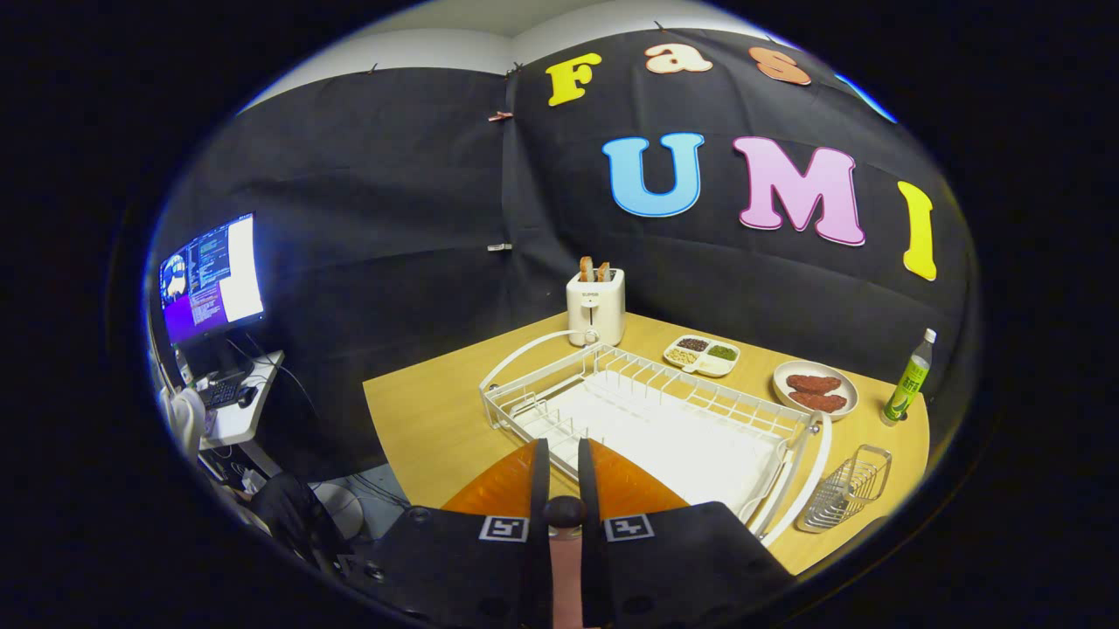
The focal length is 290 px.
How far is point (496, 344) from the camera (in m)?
0.712
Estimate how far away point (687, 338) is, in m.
0.658
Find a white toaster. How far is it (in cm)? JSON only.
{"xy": [595, 306], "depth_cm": 59.6}
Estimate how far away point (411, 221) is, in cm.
78.7
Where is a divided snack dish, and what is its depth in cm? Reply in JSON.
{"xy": [702, 355], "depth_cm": 57.1}
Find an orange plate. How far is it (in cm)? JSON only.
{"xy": [489, 496], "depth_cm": 8.3}
